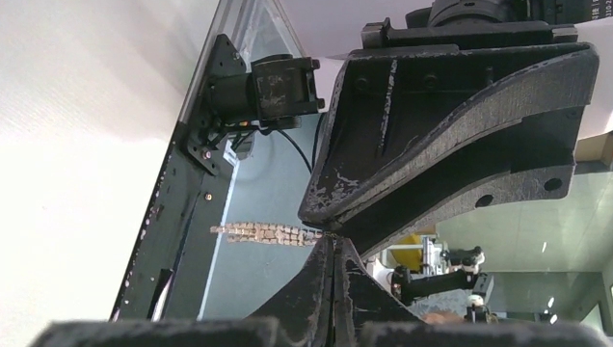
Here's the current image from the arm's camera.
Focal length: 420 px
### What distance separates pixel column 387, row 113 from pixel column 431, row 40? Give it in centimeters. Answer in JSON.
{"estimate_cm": 4.2}

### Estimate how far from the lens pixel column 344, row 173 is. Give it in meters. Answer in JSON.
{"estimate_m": 0.153}

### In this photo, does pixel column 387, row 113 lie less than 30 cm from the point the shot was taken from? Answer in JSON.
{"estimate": true}

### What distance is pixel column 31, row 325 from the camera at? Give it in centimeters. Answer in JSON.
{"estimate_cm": 33.2}

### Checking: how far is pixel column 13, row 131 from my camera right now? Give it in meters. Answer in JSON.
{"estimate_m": 0.335}

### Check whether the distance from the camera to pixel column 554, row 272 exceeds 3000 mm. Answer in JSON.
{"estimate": true}

